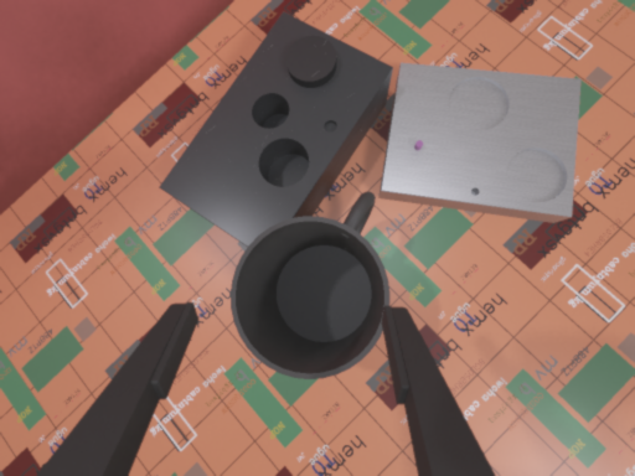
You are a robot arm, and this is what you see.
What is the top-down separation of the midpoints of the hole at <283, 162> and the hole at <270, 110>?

4.6 centimetres.

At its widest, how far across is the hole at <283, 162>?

4.1 centimetres.

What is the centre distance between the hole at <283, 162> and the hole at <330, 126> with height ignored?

4.7 centimetres.

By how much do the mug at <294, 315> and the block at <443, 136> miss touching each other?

2.7 centimetres.

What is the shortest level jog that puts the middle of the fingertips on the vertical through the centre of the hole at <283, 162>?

11.1 centimetres.

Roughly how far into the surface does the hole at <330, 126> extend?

0.4 centimetres.

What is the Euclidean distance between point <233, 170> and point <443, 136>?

17.9 centimetres.

